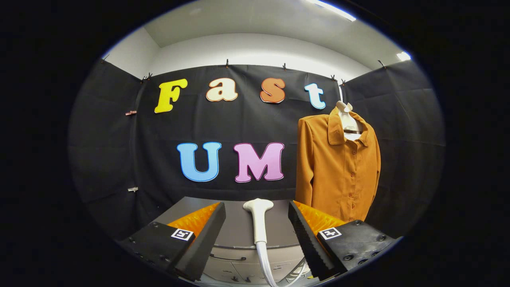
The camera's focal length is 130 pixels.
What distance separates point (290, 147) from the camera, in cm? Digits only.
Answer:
97.6
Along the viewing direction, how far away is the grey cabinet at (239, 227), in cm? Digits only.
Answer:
34.7
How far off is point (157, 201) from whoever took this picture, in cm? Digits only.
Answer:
78.8
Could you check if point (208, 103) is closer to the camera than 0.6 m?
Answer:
no
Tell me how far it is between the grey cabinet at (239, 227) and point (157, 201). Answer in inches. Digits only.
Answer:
37.3
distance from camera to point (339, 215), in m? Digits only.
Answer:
0.373
